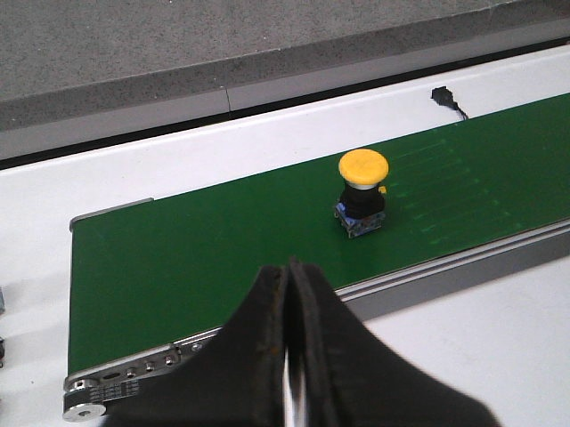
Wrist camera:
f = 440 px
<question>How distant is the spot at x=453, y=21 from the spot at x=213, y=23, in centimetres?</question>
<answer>Straight line: 32.1 centimetres.</answer>
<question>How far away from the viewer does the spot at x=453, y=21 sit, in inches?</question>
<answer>About 22.9 inches from the camera.</answer>
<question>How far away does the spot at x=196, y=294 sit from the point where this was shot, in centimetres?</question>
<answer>Around 35.3 centimetres.</answer>
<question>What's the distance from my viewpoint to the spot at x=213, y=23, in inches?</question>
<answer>That's 23.5 inches.</answer>
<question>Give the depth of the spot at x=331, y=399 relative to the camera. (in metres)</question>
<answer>Depth: 0.065 metres.</answer>
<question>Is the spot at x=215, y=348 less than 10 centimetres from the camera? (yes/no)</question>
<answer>Yes</answer>
